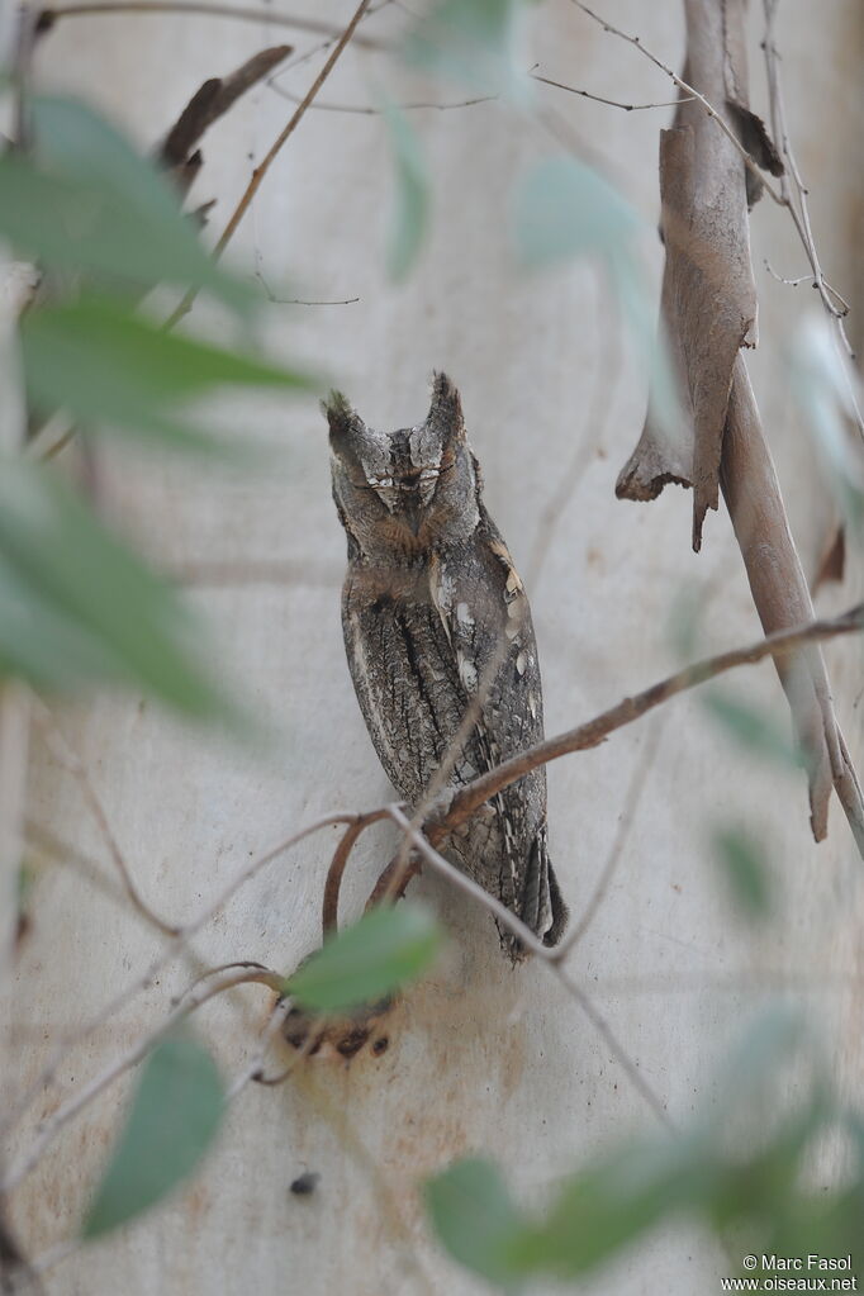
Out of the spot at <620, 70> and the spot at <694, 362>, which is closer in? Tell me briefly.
Should be the spot at <694, 362>.
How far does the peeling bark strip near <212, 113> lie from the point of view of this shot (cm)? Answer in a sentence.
The camera is 68.6 cm from the peeling bark strip near <212, 113>.
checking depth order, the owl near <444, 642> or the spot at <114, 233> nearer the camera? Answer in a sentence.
That's the spot at <114, 233>.
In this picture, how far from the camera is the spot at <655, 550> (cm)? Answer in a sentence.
Its depth is about 71.1 cm.
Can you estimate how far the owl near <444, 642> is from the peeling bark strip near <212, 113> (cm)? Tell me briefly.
20.1 cm or so.
